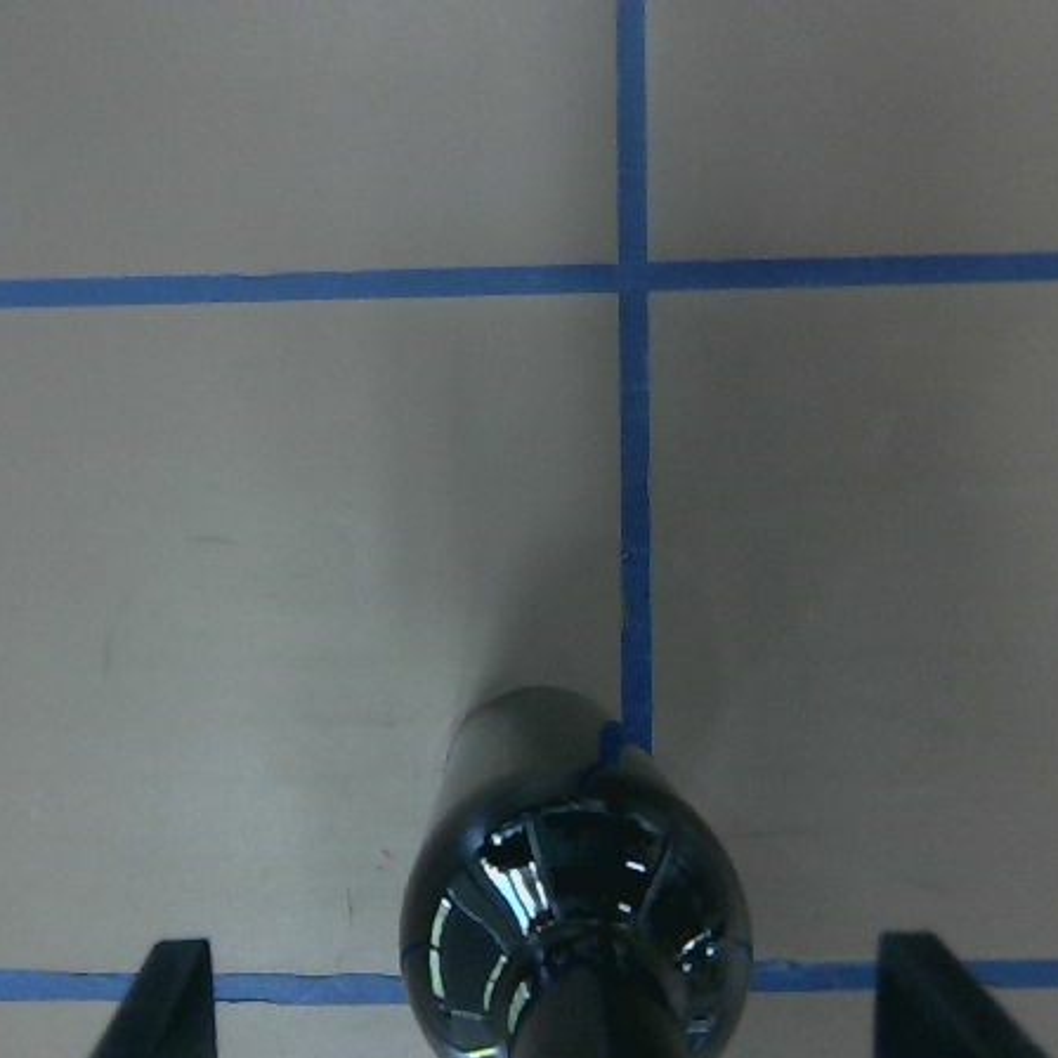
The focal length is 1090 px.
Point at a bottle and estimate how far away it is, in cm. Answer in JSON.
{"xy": [575, 926], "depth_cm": 20.8}
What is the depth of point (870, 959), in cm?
36.9
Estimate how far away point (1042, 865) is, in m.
0.368
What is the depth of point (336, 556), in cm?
36.0
